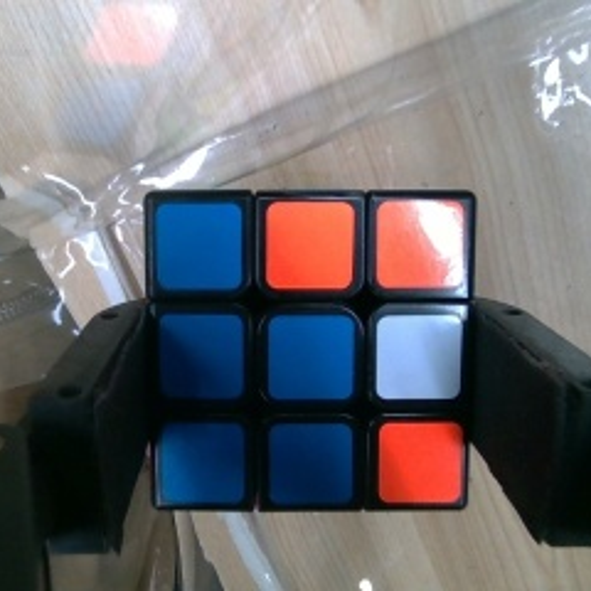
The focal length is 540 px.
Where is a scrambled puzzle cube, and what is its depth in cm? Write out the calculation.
Location: (309, 353)
Edges: (151, 349), (466, 349)
Span in the image = 466 − 151 = 315 px
True span ≈ 5.5 cm
Distance = focal length × true span ÷ span in the image = 540 × 5.5 ÷ 315 = 9.4 cm
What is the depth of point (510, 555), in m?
0.189
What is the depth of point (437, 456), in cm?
9.3
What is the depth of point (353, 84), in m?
0.149
